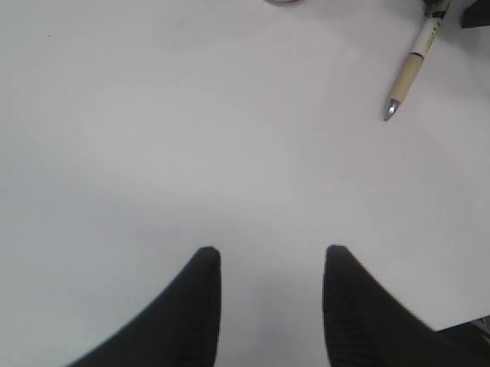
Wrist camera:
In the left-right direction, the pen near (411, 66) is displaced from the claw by 10.6 centimeters to the right.
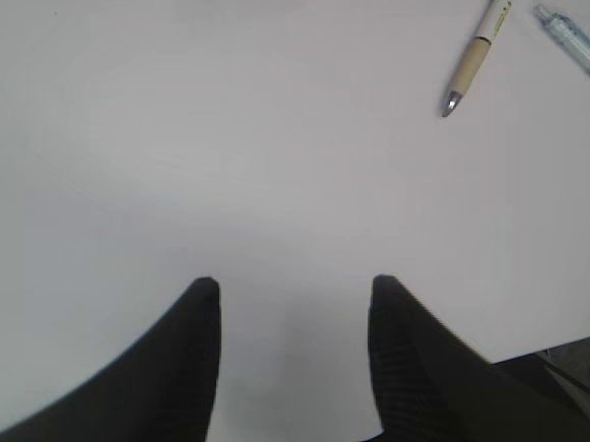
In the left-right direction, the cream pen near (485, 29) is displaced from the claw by 12.5 centimeters to the right.
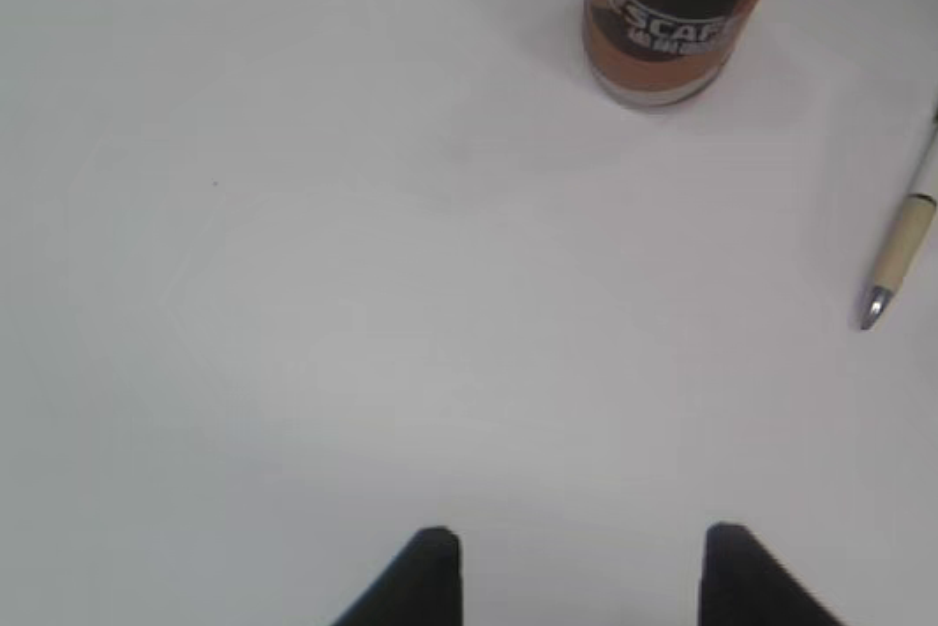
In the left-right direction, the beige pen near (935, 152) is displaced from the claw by 13.9 centimeters to the right.
